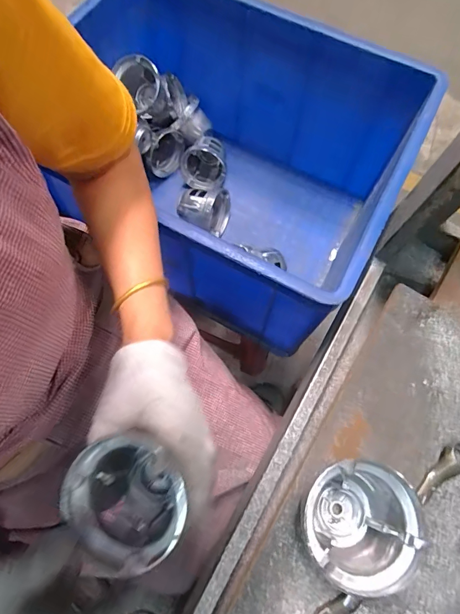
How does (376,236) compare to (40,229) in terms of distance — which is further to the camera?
(376,236)

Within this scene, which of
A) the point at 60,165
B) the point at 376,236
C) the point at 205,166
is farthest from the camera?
the point at 205,166

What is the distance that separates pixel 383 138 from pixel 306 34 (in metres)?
0.219

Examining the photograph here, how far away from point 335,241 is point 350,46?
13.03 inches

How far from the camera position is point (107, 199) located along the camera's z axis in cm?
36.2

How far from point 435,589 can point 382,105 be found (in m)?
0.641

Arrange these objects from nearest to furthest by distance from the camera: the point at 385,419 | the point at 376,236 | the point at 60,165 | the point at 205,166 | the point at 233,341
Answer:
the point at 60,165 < the point at 385,419 < the point at 376,236 < the point at 205,166 < the point at 233,341

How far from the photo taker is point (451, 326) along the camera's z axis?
1.417ft

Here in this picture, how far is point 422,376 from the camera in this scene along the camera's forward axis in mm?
414

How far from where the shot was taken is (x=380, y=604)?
1.138ft

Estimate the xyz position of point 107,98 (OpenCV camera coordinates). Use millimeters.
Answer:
(-91, -155, 288)

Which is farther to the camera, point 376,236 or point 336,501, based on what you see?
point 376,236

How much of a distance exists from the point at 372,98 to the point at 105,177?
47.9cm

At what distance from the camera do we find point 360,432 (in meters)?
0.392

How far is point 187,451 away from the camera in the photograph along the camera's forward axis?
0.906 feet

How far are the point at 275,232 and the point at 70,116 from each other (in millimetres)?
558

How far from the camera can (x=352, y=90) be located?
0.625 meters

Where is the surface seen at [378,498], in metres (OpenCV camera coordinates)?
(0.134, 0.173, 0.350)

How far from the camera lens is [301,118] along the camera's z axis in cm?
73.4

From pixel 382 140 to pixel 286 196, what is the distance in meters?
0.204

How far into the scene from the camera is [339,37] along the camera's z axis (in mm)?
555

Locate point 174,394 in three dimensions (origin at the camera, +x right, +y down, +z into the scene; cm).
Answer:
(-4.4, 7.1, 31.3)

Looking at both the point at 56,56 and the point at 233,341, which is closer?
the point at 56,56
